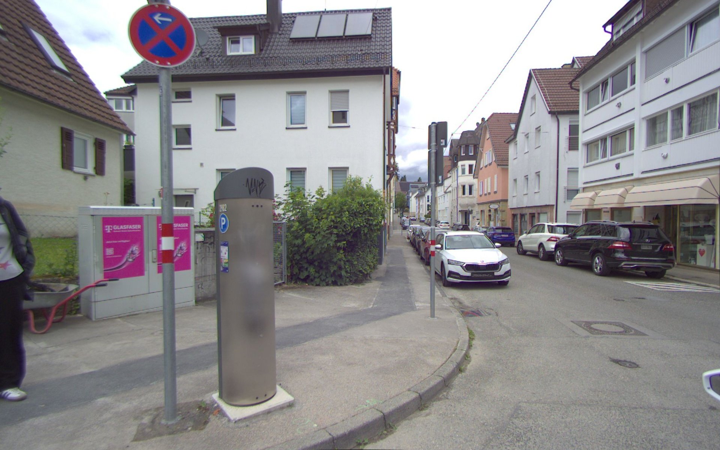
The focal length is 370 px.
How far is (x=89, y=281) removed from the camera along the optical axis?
4.87 m

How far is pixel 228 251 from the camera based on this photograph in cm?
281

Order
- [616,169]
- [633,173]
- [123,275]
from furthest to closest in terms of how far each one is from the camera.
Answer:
[616,169] → [633,173] → [123,275]

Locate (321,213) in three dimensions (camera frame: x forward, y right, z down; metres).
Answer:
(8.73, -0.98, -0.33)

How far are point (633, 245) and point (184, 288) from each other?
39.5ft

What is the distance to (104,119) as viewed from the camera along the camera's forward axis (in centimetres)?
1177

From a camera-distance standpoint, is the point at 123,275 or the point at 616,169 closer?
the point at 123,275

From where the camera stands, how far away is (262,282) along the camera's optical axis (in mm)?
7117

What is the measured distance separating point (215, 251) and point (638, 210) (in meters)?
18.6

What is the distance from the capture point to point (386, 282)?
9.82 m

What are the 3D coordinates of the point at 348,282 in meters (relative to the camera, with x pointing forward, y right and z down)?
(9.45, -0.37, 1.35)

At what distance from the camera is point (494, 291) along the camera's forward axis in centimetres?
905

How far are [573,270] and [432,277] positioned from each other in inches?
218

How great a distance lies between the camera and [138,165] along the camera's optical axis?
15.8m

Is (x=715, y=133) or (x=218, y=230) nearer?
(x=218, y=230)

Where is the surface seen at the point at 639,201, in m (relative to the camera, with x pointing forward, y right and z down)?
(14.64, 10.98, -1.01)

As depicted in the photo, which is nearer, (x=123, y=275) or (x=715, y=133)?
(x=123, y=275)

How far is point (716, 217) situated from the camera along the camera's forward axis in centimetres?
1203

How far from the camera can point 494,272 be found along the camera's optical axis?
969 centimetres

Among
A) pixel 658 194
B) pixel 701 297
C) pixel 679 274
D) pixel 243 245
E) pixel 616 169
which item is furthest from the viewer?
pixel 616 169

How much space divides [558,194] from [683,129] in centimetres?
1227

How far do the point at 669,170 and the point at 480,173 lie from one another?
32009 mm

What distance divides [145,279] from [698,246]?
676 inches
